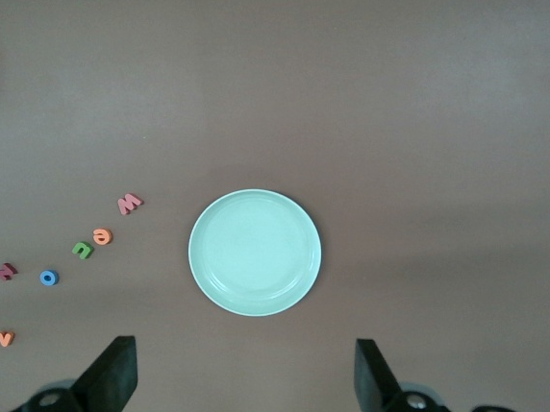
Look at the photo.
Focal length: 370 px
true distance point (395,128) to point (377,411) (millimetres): 480
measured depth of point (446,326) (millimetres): 588
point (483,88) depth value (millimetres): 526
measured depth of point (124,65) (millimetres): 535
